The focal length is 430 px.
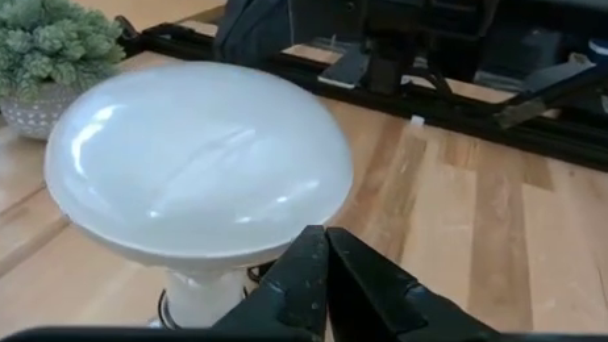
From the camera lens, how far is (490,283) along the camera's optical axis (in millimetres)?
328

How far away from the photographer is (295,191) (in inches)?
5.09

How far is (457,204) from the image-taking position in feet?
1.337

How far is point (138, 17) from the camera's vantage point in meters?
0.795

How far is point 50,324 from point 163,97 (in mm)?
189

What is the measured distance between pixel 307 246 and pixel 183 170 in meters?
0.052

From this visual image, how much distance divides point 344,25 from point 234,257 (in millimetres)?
137

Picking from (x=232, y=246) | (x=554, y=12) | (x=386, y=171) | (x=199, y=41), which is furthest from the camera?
(x=554, y=12)

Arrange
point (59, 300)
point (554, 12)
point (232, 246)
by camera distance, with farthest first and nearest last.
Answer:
1. point (554, 12)
2. point (59, 300)
3. point (232, 246)

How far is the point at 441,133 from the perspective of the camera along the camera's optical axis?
20.66 inches

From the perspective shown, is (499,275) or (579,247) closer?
(499,275)

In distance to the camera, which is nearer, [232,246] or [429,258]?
[232,246]

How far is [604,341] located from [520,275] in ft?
1.122

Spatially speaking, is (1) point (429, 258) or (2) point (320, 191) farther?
(1) point (429, 258)

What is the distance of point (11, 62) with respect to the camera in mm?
334

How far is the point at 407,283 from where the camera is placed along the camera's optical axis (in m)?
0.073

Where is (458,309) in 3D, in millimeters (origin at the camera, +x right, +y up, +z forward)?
(23, -21, 65)

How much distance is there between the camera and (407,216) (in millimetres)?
382

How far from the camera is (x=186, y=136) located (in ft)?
0.433

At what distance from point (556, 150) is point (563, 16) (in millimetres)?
416

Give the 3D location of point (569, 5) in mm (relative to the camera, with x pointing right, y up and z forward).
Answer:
(462, 289, 774)

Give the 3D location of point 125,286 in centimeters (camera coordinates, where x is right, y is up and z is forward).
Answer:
(-11.9, -7.7, 27.7)

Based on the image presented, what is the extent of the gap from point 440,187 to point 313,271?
0.373 m
